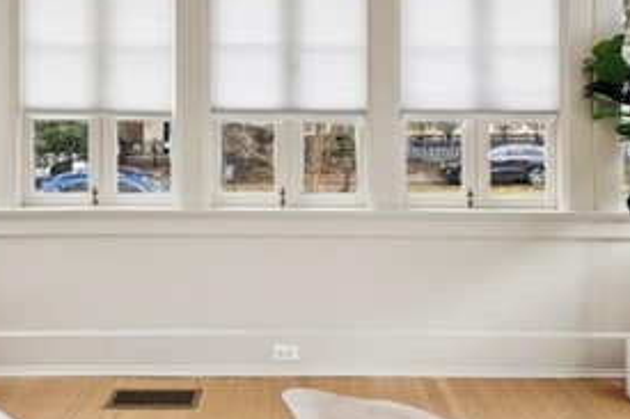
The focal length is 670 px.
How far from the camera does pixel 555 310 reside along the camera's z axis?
365cm

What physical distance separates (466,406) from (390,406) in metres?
0.36

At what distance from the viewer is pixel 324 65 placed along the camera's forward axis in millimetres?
3505

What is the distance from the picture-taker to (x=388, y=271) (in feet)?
11.9

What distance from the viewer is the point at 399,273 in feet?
11.9

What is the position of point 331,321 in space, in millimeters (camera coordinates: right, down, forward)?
(79, 570, 3641)

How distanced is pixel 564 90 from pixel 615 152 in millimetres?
419

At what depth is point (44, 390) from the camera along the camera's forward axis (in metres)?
3.42

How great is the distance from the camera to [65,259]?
357 cm

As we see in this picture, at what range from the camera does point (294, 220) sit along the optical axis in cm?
356

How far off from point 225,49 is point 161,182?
80 centimetres

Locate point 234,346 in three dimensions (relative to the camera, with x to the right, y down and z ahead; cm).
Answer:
(-42, 70, 363)

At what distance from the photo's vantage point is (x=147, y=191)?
144 inches

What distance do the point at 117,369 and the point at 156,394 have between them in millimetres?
351

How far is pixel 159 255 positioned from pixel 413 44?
174 cm

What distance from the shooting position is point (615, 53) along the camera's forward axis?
3.23m

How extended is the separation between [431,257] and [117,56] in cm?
197

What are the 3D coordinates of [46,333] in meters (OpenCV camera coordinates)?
(-1.41, 0.63, 3.60)
